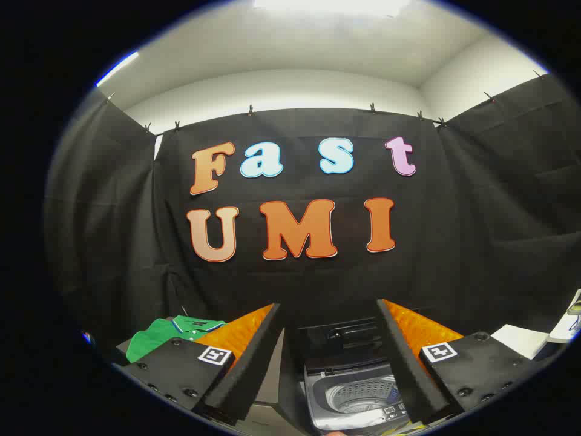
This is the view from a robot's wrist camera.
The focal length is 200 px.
How much distance separates the camera from the spot at <175, 305> in m? Answer: 0.99 m
Camera-to-spot at <335, 83> range in m? Answer: 1.31 m
Distance between the spot at <215, 337> and the spot at <265, 174> please
Answer in m. Answer: 1.05 m
What's the distance from my viewpoint to the spot at <417, 140> in m? Answer: 1.07 m
Between the spot at <175, 305> and the spot at <431, 230>, how far is it in m? Answer: 1.68 m
Quick one: depth of the spot at <215, 337> in m? Answer: 0.09 m
Under 0.5 m from the camera, the spot at <327, 155>? True or false? Answer: False
